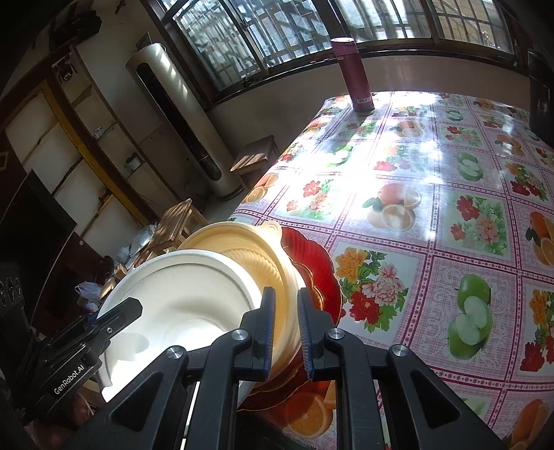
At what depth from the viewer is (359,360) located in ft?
0.204

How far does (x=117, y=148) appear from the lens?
129.2 cm

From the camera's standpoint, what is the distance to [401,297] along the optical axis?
0.590 ft

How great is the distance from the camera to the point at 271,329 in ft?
0.281

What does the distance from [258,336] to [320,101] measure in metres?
1.541

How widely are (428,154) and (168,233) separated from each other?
1.255 metres

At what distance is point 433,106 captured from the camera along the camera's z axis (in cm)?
37.8

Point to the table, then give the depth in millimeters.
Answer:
[432, 215], 218 millimeters

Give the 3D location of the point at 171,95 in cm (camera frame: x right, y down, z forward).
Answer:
(-90.3, -116.3, 126.3)

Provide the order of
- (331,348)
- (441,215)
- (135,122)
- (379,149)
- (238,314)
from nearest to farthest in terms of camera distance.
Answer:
(331,348)
(238,314)
(441,215)
(379,149)
(135,122)

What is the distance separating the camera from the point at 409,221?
0.749ft

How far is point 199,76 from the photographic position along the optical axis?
145.4 centimetres

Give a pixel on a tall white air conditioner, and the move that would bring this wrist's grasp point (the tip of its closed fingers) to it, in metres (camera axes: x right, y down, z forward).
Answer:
(180, 117), offset (-0.844, -1.039, 1.279)

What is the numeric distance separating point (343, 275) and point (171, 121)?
1876mm

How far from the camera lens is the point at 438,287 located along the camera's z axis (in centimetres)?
16.7

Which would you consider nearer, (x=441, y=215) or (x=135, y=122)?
(x=441, y=215)

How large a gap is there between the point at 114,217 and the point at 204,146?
1045 mm

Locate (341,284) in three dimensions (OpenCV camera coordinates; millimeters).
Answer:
(64, 49, 219)

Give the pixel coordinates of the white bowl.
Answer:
(180, 297)

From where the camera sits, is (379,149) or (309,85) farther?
(309,85)
